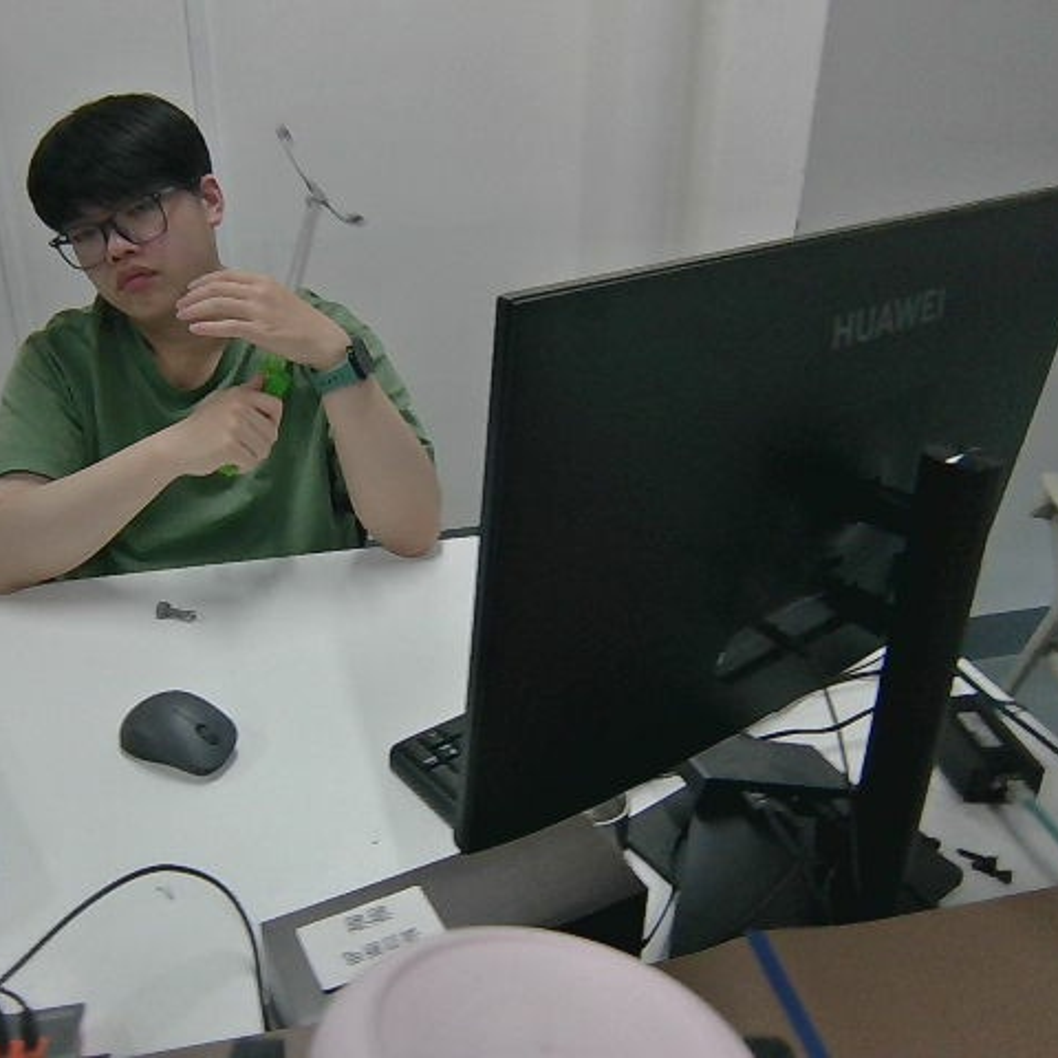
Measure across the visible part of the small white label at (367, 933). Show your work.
Physical size ≈ 8.0 cm
Edge pixels: (309, 963), (429, 902)
Size in the image = sqrt((429 - 309)^2 + (963 - 902)^2) = 135 px
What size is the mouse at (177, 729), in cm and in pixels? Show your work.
Physical size ≈ 9.8 cm
Edge pixels: (126, 714), (234, 746)
Size in the image = sqrt((234 - 126)^2 + (746 - 714)^2) = 113 px
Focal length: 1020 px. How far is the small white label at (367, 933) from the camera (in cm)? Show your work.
Distance = focal length * physical size / size in the image = 1020 * 8.0 / 135 = 60.4 cm
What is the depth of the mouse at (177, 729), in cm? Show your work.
Distance = focal length * physical size / size in the image = 1020 * 9.8 / 113 = 88.5 cm
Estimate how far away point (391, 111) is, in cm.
213.7
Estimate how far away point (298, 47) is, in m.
2.046
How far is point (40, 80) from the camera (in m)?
1.969
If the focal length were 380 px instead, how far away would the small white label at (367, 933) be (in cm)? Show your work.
Distance = focal length * physical size / size in the image = 380 * 8.0 / 135 = 22.5 cm
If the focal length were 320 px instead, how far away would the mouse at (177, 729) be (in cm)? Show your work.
Distance = focal length * physical size / size in the image = 320 * 9.8 / 113 = 27.8 cm
